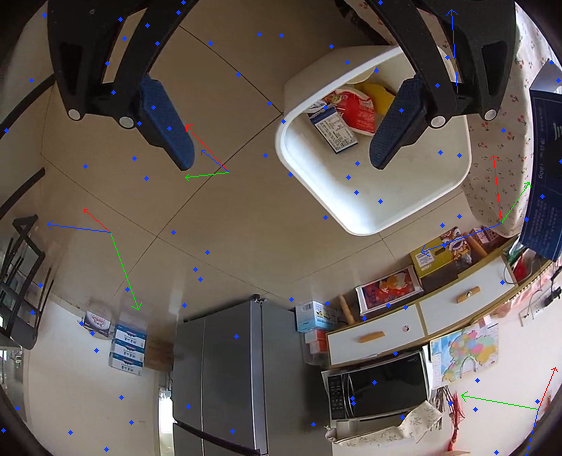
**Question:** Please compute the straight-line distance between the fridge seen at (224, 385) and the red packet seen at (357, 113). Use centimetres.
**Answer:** 114.6 cm.

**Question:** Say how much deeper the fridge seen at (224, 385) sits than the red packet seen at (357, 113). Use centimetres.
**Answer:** 43.8 cm.

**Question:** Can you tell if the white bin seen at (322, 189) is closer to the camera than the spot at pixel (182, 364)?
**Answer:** Yes.

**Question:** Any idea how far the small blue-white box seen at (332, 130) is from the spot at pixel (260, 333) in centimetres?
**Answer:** 88.4 cm.

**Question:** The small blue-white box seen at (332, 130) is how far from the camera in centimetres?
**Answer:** 38.1 cm.

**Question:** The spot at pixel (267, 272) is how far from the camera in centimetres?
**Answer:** 88.4 cm.

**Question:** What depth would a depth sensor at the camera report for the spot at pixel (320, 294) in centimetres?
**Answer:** 109.2 cm.

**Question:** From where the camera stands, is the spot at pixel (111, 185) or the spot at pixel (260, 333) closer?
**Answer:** The spot at pixel (111, 185).

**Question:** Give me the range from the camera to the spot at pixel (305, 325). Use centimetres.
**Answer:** 109.7 cm.

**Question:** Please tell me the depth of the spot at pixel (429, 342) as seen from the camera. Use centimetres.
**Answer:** 73.6 cm.

